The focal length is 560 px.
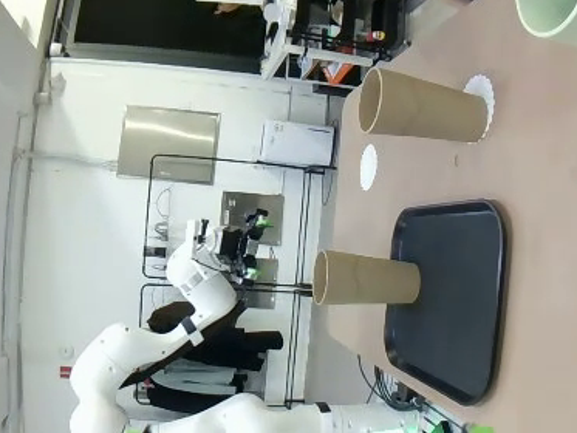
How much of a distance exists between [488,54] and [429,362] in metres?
0.455

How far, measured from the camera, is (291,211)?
4.787m

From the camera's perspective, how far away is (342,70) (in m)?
3.781

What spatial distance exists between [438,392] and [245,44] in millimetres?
4559

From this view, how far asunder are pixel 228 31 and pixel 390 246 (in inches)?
169.29

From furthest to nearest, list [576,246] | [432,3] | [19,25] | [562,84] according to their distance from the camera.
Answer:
[19,25]
[432,3]
[562,84]
[576,246]

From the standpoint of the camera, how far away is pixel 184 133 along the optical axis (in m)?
4.673

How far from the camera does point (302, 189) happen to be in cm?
480.4

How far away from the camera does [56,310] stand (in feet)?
14.707

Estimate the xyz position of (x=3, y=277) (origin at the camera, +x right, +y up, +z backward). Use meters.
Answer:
(-2.346, -0.456, -4.131)

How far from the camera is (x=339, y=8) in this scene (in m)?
3.377

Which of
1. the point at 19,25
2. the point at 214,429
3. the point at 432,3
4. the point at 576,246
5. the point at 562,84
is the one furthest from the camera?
the point at 19,25

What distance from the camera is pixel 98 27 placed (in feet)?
15.451

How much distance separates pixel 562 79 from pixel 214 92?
4392 millimetres

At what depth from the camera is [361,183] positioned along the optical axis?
1.188 metres

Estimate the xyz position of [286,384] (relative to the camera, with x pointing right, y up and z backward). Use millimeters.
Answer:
(-10, -1477, -4729)

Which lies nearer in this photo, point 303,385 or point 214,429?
point 214,429

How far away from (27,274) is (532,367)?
467.9 centimetres

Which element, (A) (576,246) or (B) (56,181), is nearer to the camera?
(A) (576,246)

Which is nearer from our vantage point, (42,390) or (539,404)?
(539,404)

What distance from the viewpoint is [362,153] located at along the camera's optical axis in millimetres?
1208

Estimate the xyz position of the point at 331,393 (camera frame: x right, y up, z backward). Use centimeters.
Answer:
(33.7, -134.8, -407.4)

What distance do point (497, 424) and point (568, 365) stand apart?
14.8cm
